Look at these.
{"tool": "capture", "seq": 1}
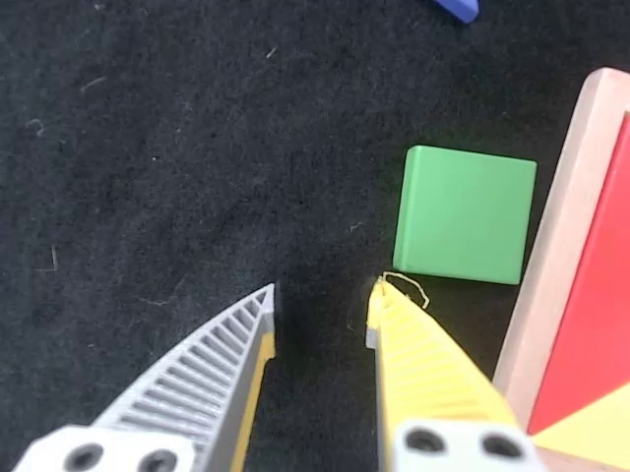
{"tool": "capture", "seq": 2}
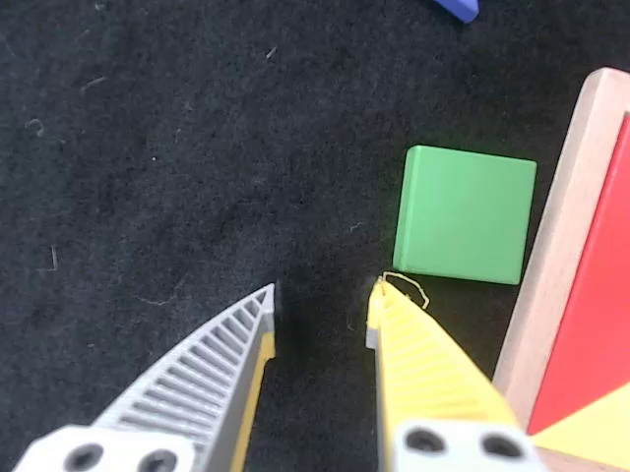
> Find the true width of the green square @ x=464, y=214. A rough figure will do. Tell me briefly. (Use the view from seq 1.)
Around 0.04 m, I'd say.
